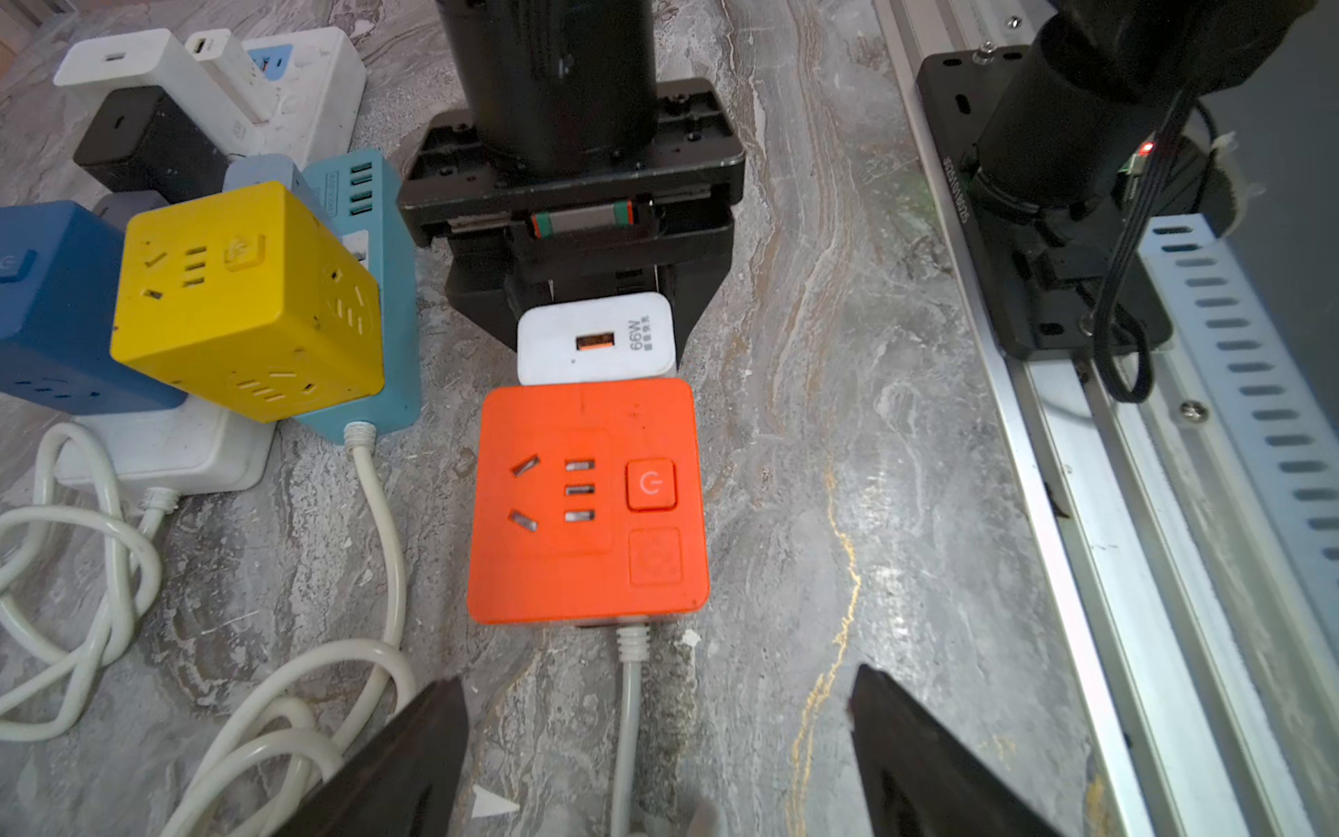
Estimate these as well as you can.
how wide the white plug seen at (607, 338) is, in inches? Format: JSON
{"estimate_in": 1.0}

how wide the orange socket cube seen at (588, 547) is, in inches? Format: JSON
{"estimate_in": 2.5}

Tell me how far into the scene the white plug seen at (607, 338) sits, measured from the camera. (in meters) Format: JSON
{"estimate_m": 0.150}

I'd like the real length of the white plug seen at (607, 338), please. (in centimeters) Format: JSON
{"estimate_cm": 5.0}

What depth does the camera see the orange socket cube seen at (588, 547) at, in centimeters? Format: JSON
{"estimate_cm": 12.8}

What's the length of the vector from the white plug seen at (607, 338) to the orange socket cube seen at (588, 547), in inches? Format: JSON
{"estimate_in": 2.4}

